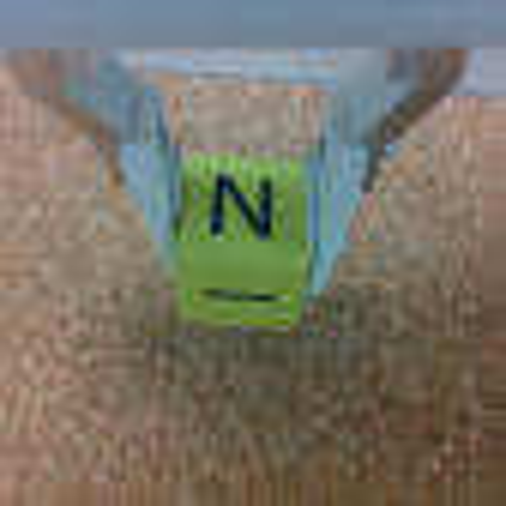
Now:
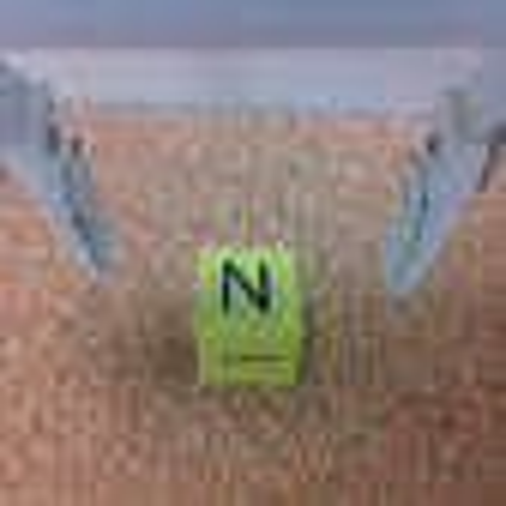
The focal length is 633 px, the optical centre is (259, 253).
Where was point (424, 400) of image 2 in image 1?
[409, 405]
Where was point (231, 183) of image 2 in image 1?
[240, 155]
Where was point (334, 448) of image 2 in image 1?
[297, 446]
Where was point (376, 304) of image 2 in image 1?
[374, 294]
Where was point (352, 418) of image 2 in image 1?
[323, 416]
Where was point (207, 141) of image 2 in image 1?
[224, 111]
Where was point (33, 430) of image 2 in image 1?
out of view
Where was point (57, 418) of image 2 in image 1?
[14, 381]
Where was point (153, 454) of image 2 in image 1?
[103, 430]
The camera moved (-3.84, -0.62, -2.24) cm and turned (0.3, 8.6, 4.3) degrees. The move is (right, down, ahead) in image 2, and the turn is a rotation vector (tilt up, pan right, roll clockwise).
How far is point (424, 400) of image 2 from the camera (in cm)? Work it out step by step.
Same point in image 1: (409, 405)
Lens distortion: small
Corrected for the turn = (409, 405) rotated by (-0.3, -8.6, -4.3) degrees = (322, 397)
Parallax in x = 322 - 424 = -102 px
Pixels from centre = 322 - 259 = 63 px
Depth = (focal length * move right - pixels from centre * move ahead) / parallax = (633 * (-3.84) - 63 * (-2.24)) / (-102) = (-2430.72 - (-141.12)) / (-102) = -2289.6 / (-102) = 22.4 cm
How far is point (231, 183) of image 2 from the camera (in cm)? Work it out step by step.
Same point in image 1: (240, 155)
Lens distortion: small
Corrected for the turn = (240, 155) rotated by (-0.3, -8.6, -4.3) degrees = (137, 162)
Parallax in x = 137 - 231 = -94 px
Pixels from centre = 137 - 259 = -122 px
Depth = (focal length * move right - pixels from centre * move ahead) / parallax = (633 * (-3.84) - (-122) * (-2.24)) / (-94) = (-2430.72 - 273.28) / (-94) = -2704 / (-94) = 28.8 cm
